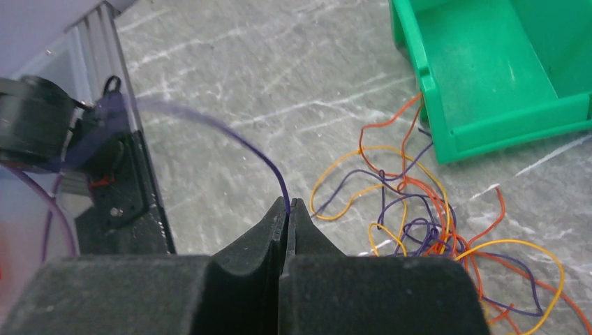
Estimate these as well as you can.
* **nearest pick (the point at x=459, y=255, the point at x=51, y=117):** the point at x=459, y=255
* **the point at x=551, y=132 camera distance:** 22.0 cm
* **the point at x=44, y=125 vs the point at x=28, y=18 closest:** the point at x=44, y=125
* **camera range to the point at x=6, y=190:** 47.1 cm
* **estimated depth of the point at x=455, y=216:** 25.6 cm
